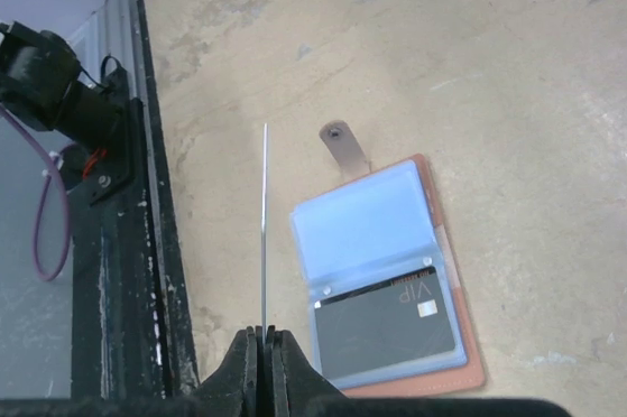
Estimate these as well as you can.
- How far is the dark grey card from me, looking through this camera, in centimetres?
- 30.3 cm
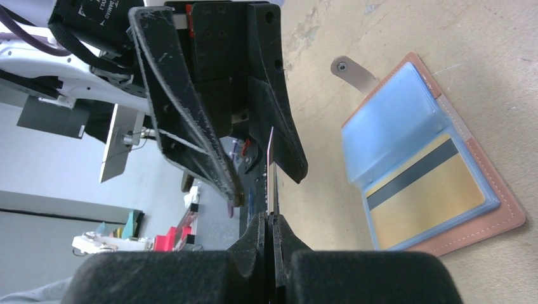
- How far is the gold card from me, looking through this camera, in centimetres?
- 19.1 cm
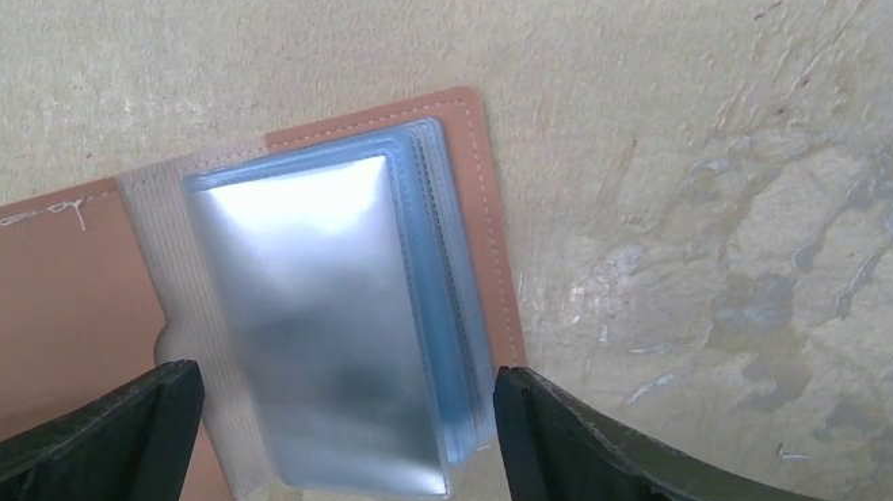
- How far is the card holder at (327,222) from me, looking through this camera, in centimetres?
- 14.8 cm
